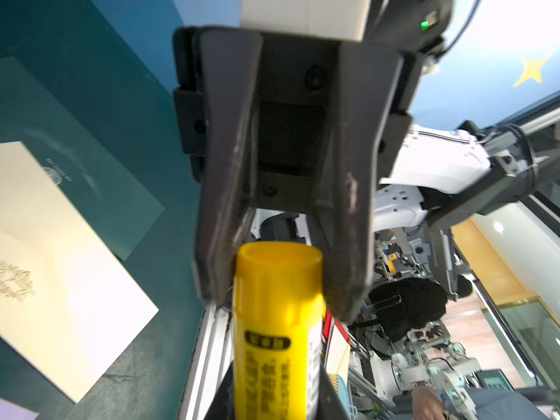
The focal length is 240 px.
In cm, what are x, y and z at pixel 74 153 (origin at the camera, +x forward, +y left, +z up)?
(27.5, 24.3, 6.3)

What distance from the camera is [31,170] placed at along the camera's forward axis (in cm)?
23.2

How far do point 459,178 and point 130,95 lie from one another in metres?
0.51

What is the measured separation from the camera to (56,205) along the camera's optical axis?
0.782 feet

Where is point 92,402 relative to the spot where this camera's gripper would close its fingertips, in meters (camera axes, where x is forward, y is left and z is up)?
(0.106, 0.168, -0.107)

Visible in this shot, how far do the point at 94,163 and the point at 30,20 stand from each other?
186 millimetres

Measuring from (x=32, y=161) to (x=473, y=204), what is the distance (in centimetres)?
54.0

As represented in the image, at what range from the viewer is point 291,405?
5.8 cm

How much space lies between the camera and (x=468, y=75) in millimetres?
563

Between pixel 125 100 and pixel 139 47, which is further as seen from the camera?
pixel 139 47

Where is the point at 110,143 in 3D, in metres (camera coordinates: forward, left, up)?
(0.322, 0.233, 0.085)

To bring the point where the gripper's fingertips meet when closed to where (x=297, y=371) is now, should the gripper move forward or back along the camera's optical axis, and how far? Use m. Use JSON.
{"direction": "back", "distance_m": 0.034}

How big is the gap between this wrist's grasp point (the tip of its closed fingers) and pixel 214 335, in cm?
28.8

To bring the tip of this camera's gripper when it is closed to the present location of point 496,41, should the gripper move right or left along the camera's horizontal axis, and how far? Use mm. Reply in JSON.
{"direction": "right", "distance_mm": 452}

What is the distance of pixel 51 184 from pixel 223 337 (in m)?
0.28

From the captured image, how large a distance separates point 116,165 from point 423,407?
41.26 inches

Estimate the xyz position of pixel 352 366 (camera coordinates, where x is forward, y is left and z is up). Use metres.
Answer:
(0.732, -0.233, -0.470)

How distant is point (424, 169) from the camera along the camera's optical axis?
294 millimetres

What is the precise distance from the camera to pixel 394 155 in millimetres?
95

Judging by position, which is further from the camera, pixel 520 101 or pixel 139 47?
pixel 520 101

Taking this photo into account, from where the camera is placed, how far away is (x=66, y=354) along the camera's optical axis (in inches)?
7.74

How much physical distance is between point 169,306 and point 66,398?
4.83 inches

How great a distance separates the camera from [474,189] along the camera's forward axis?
0.33 metres

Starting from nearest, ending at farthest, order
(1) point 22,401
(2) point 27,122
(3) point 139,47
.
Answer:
1. (1) point 22,401
2. (2) point 27,122
3. (3) point 139,47

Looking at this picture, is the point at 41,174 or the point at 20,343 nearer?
the point at 20,343

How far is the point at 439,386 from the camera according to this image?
81.6 cm

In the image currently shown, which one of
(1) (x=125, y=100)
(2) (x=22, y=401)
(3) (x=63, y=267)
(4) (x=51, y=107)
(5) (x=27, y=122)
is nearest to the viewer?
(2) (x=22, y=401)
